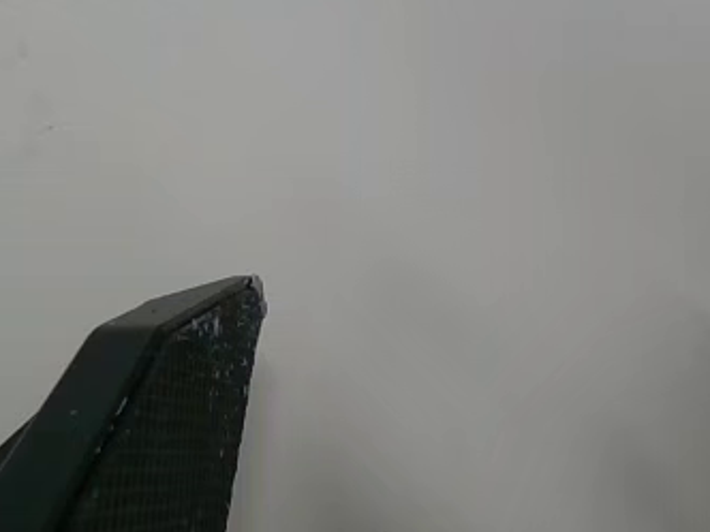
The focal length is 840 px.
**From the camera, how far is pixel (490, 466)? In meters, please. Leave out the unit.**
0.110

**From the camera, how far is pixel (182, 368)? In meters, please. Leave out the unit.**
0.080

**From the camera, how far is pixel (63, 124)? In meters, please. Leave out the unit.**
0.160

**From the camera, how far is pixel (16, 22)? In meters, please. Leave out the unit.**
0.179

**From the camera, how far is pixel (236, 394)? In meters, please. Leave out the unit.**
0.094

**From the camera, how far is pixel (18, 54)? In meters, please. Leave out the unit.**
0.173

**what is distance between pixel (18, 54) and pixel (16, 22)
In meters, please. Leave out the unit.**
0.010

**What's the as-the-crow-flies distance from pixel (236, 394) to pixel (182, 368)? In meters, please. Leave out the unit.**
0.015

